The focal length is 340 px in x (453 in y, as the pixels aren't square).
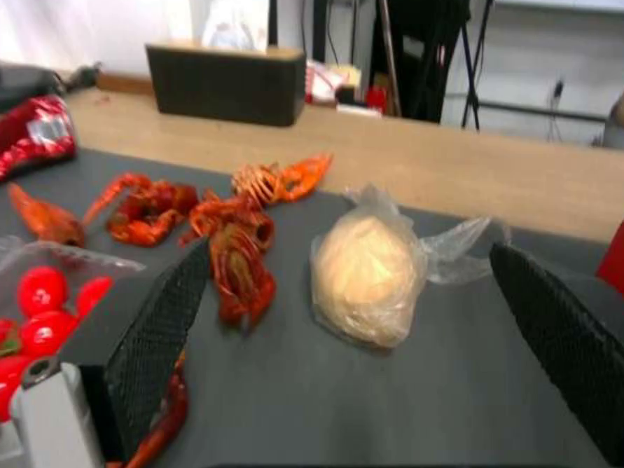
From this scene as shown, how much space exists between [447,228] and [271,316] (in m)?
0.194

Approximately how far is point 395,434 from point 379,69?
8.004 feet

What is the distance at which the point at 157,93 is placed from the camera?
532 millimetres

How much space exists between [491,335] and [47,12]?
2.731 ft

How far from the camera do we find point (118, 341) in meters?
0.077

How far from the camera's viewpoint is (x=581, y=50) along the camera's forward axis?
79.27 inches

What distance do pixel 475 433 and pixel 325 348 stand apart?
98mm

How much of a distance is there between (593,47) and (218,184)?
8.422 feet

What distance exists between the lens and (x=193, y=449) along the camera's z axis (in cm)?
18.5

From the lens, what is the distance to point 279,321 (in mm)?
248

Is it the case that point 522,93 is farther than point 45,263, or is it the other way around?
point 522,93

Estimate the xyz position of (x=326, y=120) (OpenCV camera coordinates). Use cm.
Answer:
(2.4, -13.8, 54.7)

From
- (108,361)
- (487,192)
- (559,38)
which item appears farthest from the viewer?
(559,38)

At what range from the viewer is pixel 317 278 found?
0.790 feet

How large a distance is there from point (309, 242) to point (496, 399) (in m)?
0.176

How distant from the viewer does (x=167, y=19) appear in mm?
565

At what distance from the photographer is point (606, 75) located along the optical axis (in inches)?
80.10

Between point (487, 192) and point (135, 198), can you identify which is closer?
point (135, 198)

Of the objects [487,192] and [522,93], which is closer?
[487,192]

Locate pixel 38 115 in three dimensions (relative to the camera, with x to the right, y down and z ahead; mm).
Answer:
(-310, -101, 385)

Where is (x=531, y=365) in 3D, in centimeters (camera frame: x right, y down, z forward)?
(14.7, 6.6, 22.1)

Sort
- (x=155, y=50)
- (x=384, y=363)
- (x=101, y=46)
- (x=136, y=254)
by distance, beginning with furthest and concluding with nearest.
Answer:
(x=101, y=46)
(x=155, y=50)
(x=136, y=254)
(x=384, y=363)

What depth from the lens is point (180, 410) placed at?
0.632 ft
